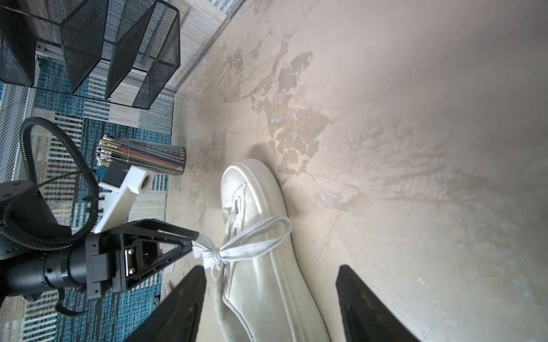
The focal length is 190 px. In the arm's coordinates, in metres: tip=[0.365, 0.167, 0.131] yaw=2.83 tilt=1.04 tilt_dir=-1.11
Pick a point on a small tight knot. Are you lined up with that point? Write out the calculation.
Small tight knot: pixel (217, 255)
Where the gripper would land if lowered vertically: (369, 248)
Gap right in the image ≈ -0.138 m
Gap up in the image ≈ -0.016 m
Image right, in the arm's axes = (cos(yaw), sin(yaw)) = (cos(2.83), sin(2.83)) = (-0.952, 0.307)
Image up, in the arm's axes = (-sin(yaw), cos(yaw)) = (-0.307, -0.952)
Move = gap right * image right + gap up * image up = -0.138 * (-0.952, 0.307) + (-0.016) * (-0.307, -0.952) = (0.136, -0.027) m
New position = tip + move = (0.365, 0.167) + (0.136, -0.027) = (0.501, 0.140) m
Distance to move = sqrt(0.136^2 + (-0.027)^2) = 0.139 m
Lined up (within 0.02 m)? 0.139 >= 0.02, so no
